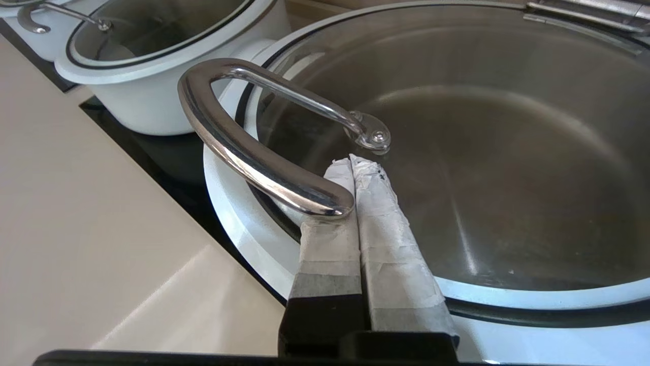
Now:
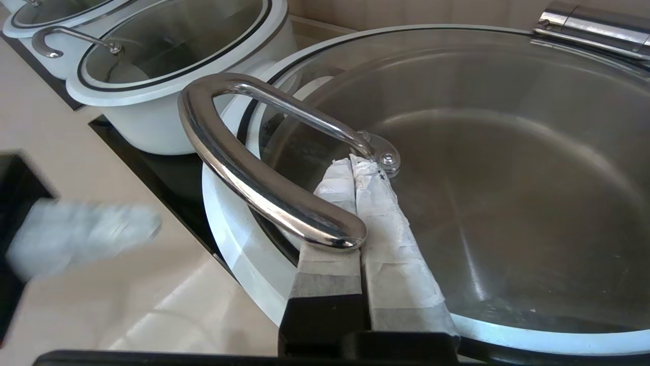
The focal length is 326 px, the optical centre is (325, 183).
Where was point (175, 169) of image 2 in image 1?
[170, 149]
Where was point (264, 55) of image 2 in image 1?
[257, 33]
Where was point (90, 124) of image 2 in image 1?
[82, 107]
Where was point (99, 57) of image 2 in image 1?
[88, 34]
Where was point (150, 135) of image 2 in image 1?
[143, 115]
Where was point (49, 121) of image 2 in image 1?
[38, 103]
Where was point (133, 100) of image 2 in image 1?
[124, 77]
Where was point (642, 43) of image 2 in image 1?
[633, 15]
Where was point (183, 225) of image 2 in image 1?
[178, 204]
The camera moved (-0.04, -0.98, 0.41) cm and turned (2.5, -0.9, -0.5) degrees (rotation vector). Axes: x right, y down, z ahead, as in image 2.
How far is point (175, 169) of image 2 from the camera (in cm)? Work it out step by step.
In image 1: (170, 149)
Lens distortion: small
With the camera's turn undone = (170, 149) rotated by (-2.5, 0.9, 0.5) degrees = (177, 162)
Shift in y = 162 - 169 = -7 px, too small to triangulate
Estimated depth ~ 47.1 cm
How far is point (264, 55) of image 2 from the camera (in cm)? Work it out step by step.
In image 1: (257, 33)
Lens distortion: small
With the camera's turn undone = (257, 33) rotated by (-2.5, 0.9, 0.5) degrees = (265, 50)
Shift in y = 50 - 55 = -5 px, too small to triangulate
Estimated depth ~ 42.8 cm
